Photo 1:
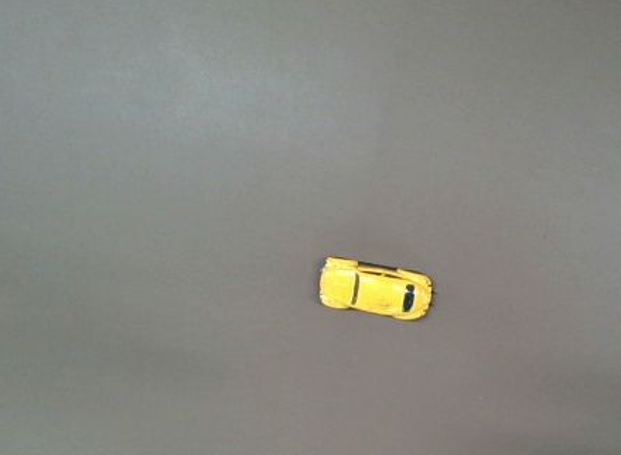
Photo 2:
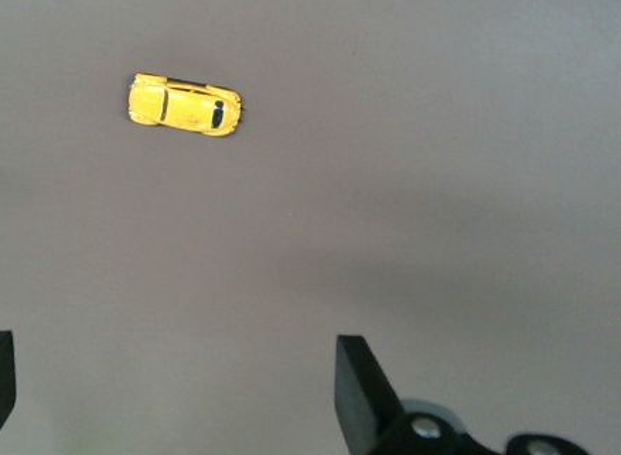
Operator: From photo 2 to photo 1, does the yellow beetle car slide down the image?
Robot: yes
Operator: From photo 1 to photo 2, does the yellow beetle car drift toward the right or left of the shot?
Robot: left
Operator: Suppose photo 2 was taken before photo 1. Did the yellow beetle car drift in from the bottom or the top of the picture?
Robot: the top
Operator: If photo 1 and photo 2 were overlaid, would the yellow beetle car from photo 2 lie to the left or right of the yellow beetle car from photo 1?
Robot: left
